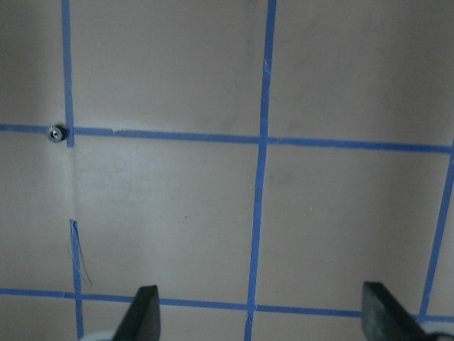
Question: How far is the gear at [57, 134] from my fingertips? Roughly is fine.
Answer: About 39 centimetres

